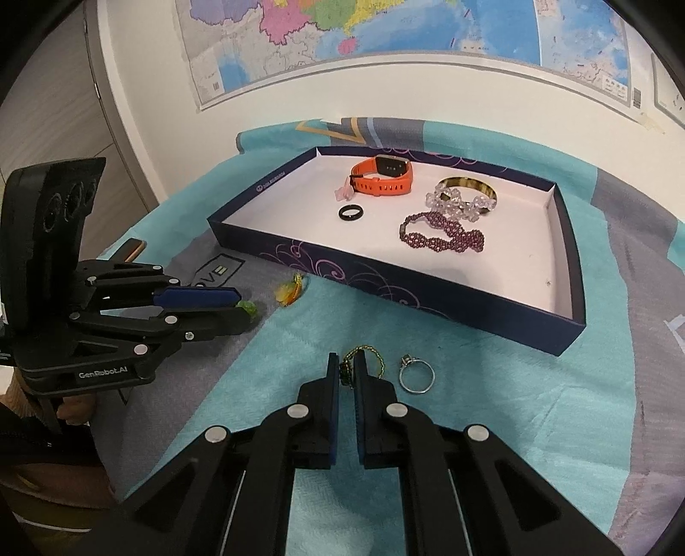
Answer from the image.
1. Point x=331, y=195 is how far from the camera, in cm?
Close to 26.1 cm.
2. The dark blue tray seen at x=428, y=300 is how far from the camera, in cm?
Close to 14.1 cm.
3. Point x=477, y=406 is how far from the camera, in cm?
Close to 10.9 cm.
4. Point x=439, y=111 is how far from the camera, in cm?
Close to 28.4 cm.
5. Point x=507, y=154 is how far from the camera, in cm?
Close to 25.4 cm.
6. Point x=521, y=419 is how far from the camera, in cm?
Close to 9.8 cm.
